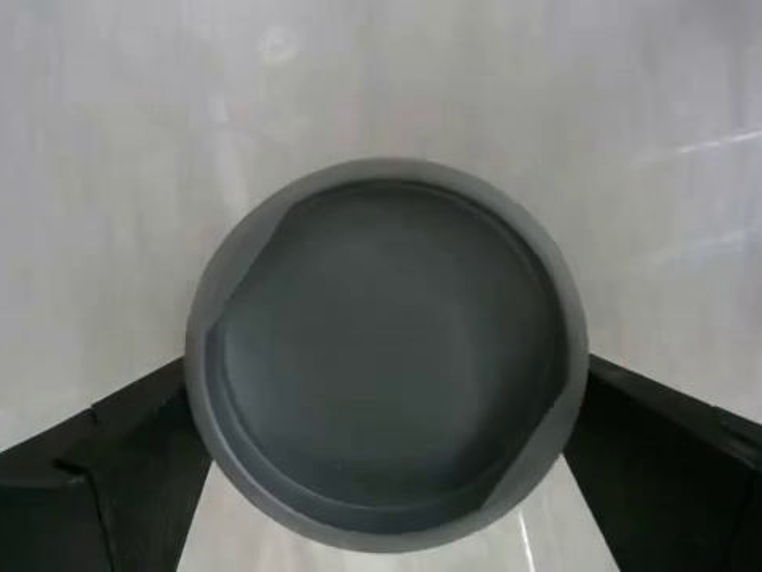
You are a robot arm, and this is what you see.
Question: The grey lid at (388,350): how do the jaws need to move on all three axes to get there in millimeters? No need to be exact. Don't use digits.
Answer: three millimetres left / eleven millimetres up / twelve millimetres back

